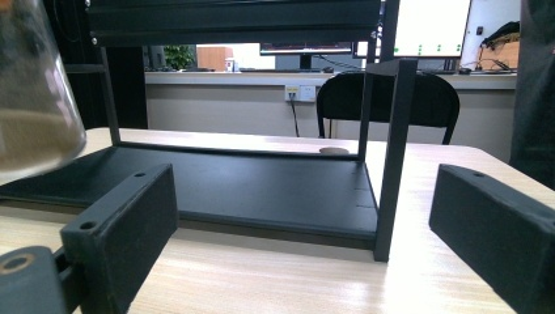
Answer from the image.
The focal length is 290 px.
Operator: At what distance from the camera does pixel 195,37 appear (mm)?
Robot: Somewhere near 361 millimetres.
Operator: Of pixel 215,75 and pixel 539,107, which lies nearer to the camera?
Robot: Pixel 539,107 is nearer the lens.
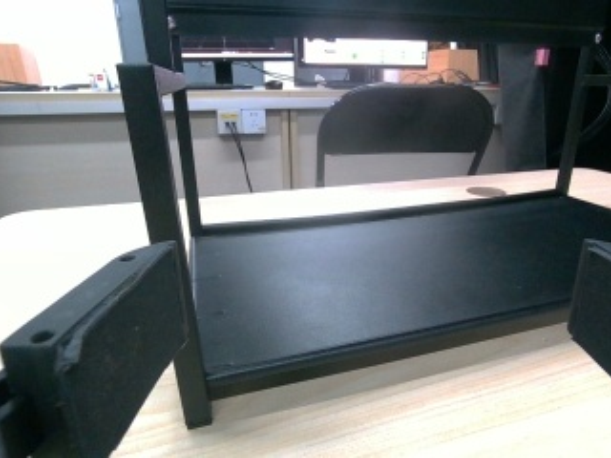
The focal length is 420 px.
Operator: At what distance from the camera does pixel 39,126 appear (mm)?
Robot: Somewhere near 1380 millimetres.
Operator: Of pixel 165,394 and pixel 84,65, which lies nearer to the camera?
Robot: Pixel 165,394 is nearer the lens.
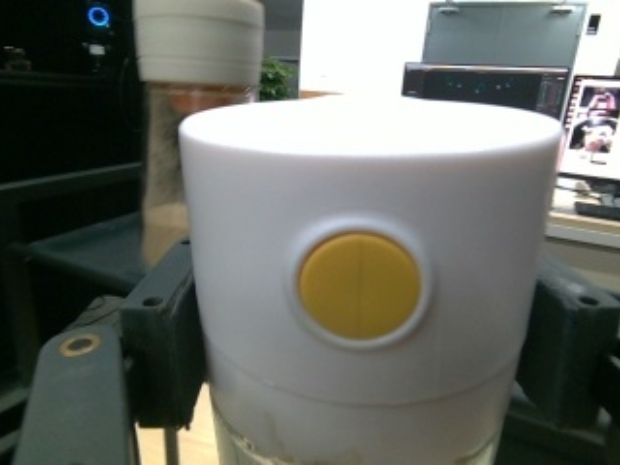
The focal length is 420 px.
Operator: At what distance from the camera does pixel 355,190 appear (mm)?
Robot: Somewhere near 53 millimetres.
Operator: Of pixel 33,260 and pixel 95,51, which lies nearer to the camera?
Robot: Pixel 33,260 is nearer the lens.
